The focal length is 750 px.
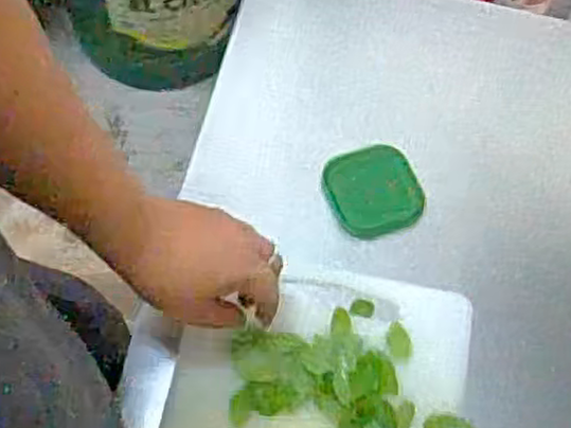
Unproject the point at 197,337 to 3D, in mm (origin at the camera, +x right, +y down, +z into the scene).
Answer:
(-73, 102, 625)

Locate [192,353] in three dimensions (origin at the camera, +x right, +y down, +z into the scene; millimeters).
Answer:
(-77, 115, 623)

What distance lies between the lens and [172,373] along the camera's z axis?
616 mm

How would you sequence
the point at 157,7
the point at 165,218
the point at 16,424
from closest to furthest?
1. the point at 16,424
2. the point at 165,218
3. the point at 157,7

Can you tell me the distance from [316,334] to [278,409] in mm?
69

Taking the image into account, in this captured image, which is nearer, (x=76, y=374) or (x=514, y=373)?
(x=76, y=374)

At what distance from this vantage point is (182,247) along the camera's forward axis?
54.1 centimetres

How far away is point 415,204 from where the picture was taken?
0.690 metres

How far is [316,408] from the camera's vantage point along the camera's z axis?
609mm

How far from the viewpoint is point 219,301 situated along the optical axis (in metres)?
0.568

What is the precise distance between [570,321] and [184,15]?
0.967 metres

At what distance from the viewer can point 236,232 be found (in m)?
0.562

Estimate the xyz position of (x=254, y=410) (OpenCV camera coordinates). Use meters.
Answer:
(-0.025, 0.159, 0.609)

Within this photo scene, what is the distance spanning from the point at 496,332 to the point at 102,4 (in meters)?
0.982

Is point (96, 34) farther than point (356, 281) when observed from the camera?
Yes

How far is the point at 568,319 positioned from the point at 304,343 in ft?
0.803

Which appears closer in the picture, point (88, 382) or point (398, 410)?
point (88, 382)

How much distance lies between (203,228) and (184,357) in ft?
0.432

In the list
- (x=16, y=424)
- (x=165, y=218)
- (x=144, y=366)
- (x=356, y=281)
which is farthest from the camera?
(x=356, y=281)

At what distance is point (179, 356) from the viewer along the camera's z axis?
621mm

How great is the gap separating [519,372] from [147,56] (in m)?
1.060

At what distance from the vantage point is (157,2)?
1354 millimetres

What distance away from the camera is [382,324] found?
645mm
